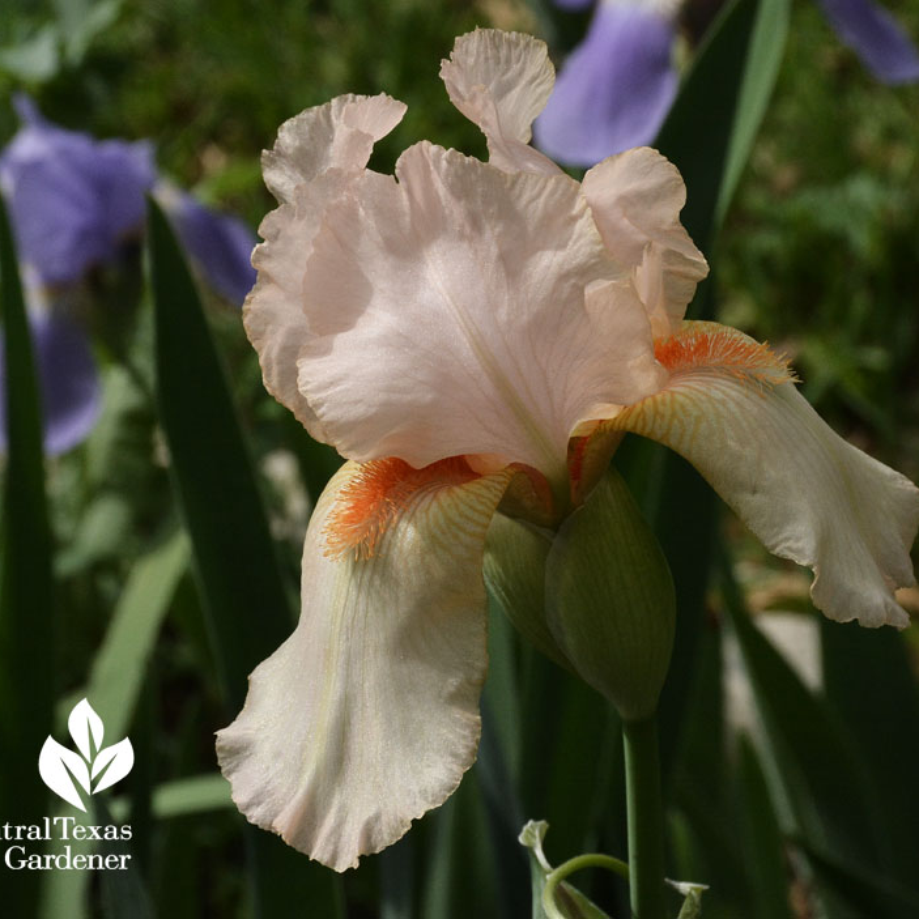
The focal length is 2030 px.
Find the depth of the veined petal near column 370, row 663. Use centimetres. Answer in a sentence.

It's roughly 32.7 cm from the lens.

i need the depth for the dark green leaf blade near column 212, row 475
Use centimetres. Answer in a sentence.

That's 45.3 cm.

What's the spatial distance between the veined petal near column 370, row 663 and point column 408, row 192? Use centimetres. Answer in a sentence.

My estimate is 7.9 cm.

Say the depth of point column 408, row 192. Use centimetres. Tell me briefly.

34.2 cm, roughly.

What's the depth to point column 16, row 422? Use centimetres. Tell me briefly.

Looks like 46.6 cm.

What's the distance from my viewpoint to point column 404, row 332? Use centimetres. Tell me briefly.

Estimated at 33.9 cm.

